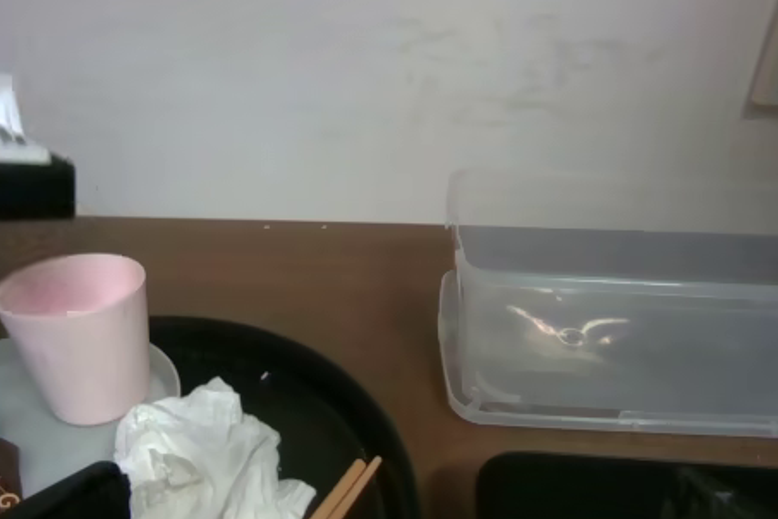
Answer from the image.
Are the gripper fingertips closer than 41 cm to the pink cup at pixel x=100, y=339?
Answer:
yes
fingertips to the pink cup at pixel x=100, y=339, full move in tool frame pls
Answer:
15.8 cm left, 7.8 cm down, 18.7 cm forward
